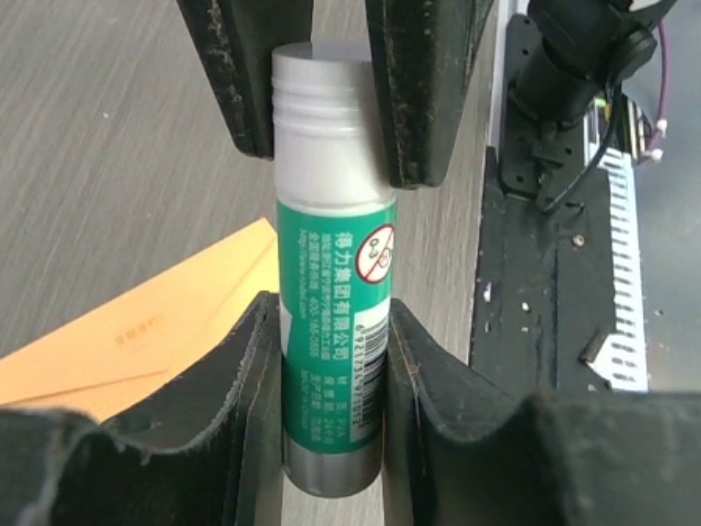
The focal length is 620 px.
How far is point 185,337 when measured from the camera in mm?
383

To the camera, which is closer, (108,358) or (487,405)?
(487,405)

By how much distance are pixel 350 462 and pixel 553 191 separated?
1.339ft

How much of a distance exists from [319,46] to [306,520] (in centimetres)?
31.7

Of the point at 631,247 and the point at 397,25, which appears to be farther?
the point at 631,247

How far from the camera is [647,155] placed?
1.700 ft

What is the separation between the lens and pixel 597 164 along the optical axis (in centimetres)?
50.8

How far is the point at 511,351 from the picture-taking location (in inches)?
16.61

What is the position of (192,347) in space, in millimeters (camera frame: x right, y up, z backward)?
(-98, -52, -381)

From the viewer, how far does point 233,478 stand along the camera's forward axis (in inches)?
2.84

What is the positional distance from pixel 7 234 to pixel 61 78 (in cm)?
13.4

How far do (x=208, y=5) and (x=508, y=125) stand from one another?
45.1cm

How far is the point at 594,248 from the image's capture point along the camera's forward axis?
46.8cm

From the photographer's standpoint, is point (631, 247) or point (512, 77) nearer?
point (631, 247)

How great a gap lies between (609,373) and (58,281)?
0.370 meters

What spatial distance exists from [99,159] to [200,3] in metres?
0.384

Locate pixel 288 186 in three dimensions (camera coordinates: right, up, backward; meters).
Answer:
(-0.009, 0.012, -0.092)

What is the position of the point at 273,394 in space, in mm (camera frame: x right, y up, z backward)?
(-13, -23, -107)

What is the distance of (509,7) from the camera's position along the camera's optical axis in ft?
1.883

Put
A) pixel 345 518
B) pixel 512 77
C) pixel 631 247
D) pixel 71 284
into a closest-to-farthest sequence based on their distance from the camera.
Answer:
pixel 345 518, pixel 71 284, pixel 631 247, pixel 512 77

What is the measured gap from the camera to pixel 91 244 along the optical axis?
0.399 m

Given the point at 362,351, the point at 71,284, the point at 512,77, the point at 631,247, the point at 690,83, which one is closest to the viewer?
the point at 362,351

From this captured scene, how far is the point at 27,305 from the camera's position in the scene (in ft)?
1.232
